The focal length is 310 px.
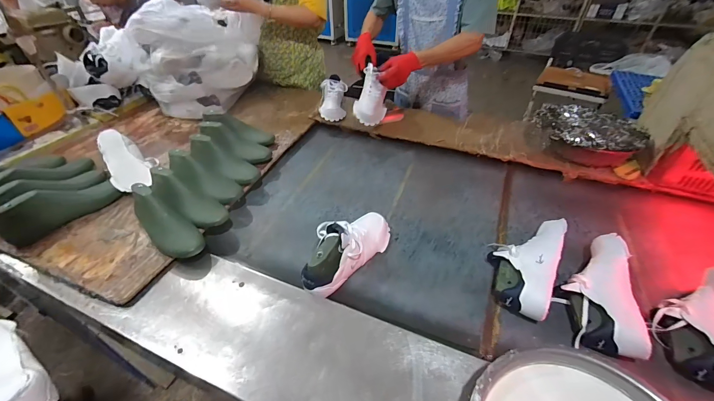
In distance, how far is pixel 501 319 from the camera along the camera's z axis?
0.689 m

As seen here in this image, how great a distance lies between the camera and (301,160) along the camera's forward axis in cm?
116.1

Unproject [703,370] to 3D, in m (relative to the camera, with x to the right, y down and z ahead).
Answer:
(0.622, 0.306, 0.564)

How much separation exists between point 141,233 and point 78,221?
0.208 m

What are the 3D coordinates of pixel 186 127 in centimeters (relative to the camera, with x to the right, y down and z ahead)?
(-68.8, -29.2, 126.4)

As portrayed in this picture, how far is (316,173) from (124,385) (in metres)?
1.075

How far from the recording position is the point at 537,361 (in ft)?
1.726

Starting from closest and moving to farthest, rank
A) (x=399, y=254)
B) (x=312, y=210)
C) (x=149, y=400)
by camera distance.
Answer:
(x=399, y=254)
(x=312, y=210)
(x=149, y=400)

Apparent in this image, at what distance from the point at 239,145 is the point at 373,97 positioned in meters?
0.507

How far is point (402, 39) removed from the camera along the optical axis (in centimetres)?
127.1

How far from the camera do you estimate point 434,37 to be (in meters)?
1.177

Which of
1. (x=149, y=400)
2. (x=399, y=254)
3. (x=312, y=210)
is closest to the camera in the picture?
(x=399, y=254)

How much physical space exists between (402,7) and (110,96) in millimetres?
1233

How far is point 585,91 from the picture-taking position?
170.7 centimetres

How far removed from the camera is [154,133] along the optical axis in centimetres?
122.8

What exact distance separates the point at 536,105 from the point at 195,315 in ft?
7.424

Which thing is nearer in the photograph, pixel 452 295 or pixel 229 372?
pixel 229 372

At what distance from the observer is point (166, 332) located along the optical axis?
2.139 ft

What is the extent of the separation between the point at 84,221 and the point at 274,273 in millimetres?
584

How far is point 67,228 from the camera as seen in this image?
856mm

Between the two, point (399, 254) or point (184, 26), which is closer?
point (399, 254)

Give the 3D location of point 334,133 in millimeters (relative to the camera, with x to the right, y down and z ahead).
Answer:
(-89, -272, 1266)

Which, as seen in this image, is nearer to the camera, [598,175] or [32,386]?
[32,386]
